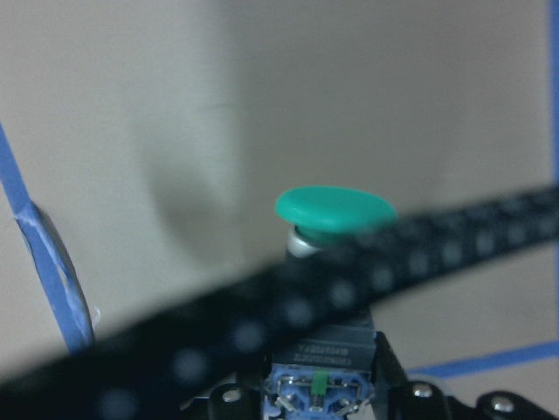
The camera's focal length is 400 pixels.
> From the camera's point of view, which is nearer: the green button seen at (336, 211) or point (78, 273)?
the green button seen at (336, 211)
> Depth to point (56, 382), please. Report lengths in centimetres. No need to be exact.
~11 centimetres
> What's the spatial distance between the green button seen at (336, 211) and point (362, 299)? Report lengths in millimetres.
~32 millimetres
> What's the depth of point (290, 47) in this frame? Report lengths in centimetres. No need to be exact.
~17 centimetres
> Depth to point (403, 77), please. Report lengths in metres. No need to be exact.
~0.17 metres
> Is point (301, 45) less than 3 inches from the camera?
no
